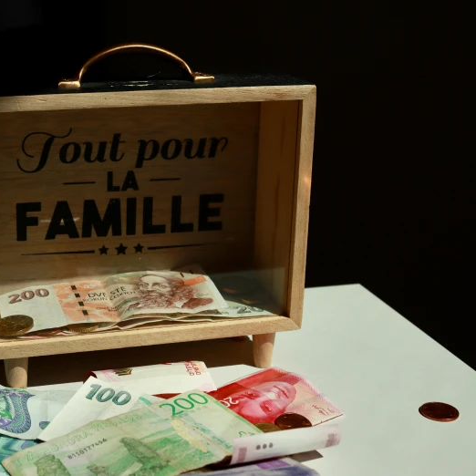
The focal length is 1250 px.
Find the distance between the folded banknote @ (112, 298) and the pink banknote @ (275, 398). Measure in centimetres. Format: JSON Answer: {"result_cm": 11.5}
